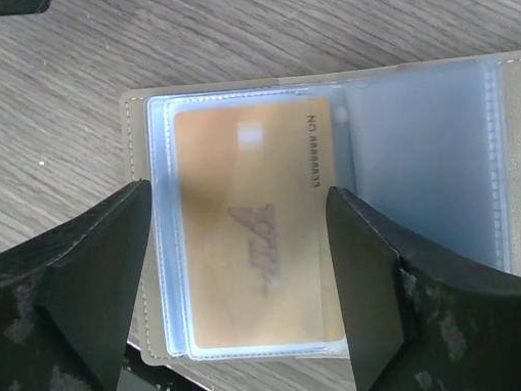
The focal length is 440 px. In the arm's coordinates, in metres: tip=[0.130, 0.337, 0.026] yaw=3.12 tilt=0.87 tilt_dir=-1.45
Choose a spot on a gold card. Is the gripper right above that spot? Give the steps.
Gold card: pixel (254, 150)
Where the gripper would land: (234, 196)
Error right in the picture ≈ 0.007 m
Error up in the picture ≈ 0.015 m
Picture right, in the arm's axes = (cos(yaw), sin(yaw)) = (cos(3.12), sin(3.12)) = (-1.000, 0.022)
Picture up, in the arm's axes = (-sin(yaw), cos(yaw)) = (-0.022, -1.000)
Move = error right · picture right + error up · picture up = 0.007 · (-1.000, 0.022) + 0.015 · (-0.022, -1.000) = (-0.007, -0.015) m
New position = tip + move = (0.130, 0.337) + (-0.007, -0.015) = (0.123, 0.322) m
Distance to move = √((-0.007)² + (-0.015)²) = 0.017 m
Lined up (within 0.02 m)? 0.017 < 0.02, so yes
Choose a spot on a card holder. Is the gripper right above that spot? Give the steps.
Card holder: pixel (392, 135)
Where the gripper would land: (234, 196)
Error right in the picture ≈ 0.050 m
Error up in the picture ≈ 0.021 m
Picture right, in the arm's axes = (cos(yaw), sin(yaw)) = (cos(3.12), sin(3.12)) = (-1.000, 0.022)
Picture up, in the arm's axes = (-sin(yaw), cos(yaw)) = (-0.022, -1.000)
Move = error right · picture right + error up · picture up = 0.050 · (-1.000, 0.022) + 0.021 · (-0.022, -1.000) = (-0.050, -0.020) m
New position = tip + move = (0.130, 0.337) + (-0.050, -0.020) = (0.080, 0.317) m
Distance to move = √((-0.050)² + (-0.020)²) = 0.054 m
Lined up (within 0.02 m)? 0.054 ≥ 0.02, so no
